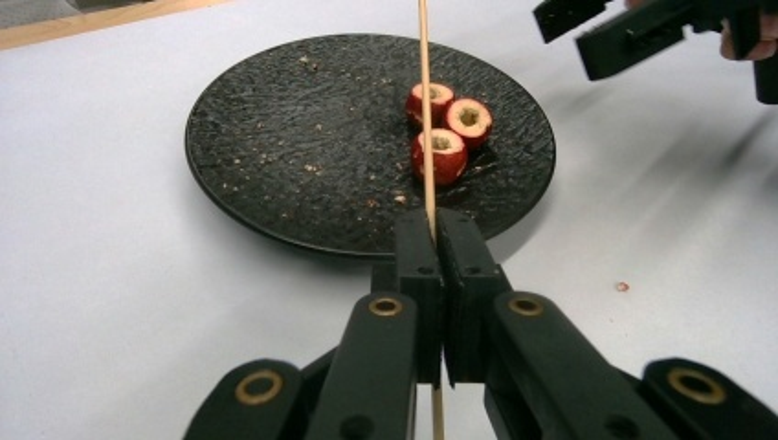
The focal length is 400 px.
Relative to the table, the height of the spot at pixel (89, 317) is 0.000 meters.
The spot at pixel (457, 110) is 0.030 meters above the table.
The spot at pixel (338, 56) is 0.017 meters above the table.
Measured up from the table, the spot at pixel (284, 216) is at 0.019 meters.
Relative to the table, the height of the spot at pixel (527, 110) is 0.021 meters.
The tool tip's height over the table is 0.069 meters.
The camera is 0.159 meters above the table.
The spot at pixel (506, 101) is 0.018 meters above the table.
